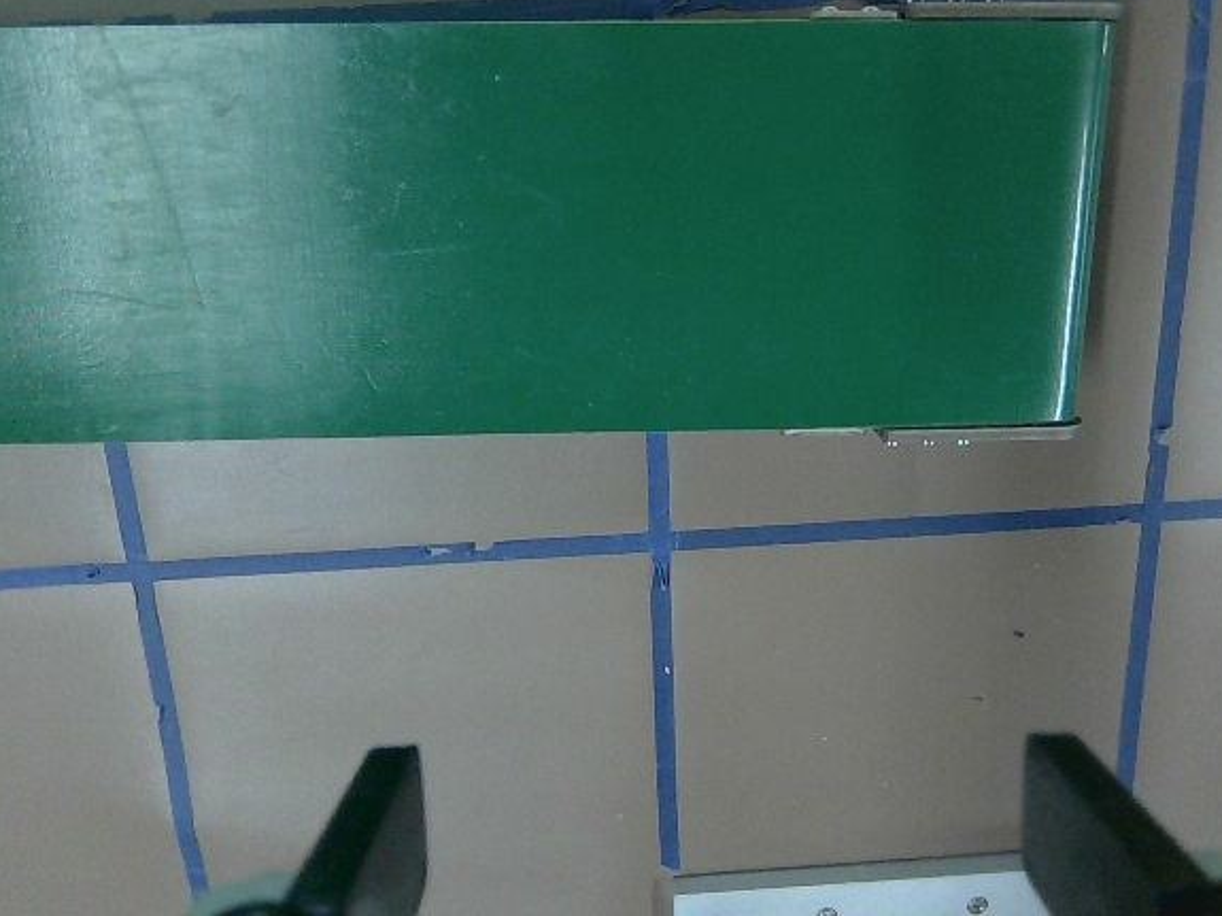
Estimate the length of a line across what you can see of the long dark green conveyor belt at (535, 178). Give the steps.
Physical size ~ 14.6 cm
Edges: (533, 24), (539, 430)
Size in the image = sqrt((539 - 533)**2 + (430 - 24)**2) = 406 px
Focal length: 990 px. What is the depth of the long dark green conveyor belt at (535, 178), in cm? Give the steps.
Depth = focal length * physical size / size in the image = 990 * 14.6 / 406 = 35.6 cm
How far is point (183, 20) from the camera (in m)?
0.401
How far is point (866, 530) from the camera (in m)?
0.474
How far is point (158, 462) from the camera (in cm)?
45.1
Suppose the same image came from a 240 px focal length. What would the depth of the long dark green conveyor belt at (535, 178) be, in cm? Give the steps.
Depth = focal length * physical size / size in the image = 240 * 14.6 / 406 = 8.6 cm
